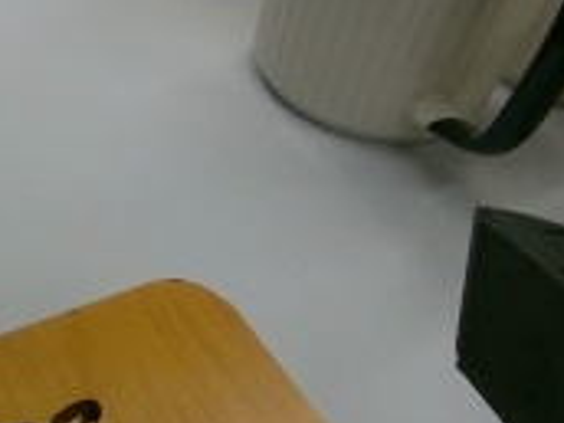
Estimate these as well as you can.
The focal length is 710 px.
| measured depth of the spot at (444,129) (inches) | 9 |
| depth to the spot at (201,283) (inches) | 7 |
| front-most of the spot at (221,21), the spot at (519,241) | spot at (519,241) |
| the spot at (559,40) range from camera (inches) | 7 |
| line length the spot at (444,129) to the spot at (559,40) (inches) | 2 |
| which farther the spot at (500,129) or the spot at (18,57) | spot at (18,57) |
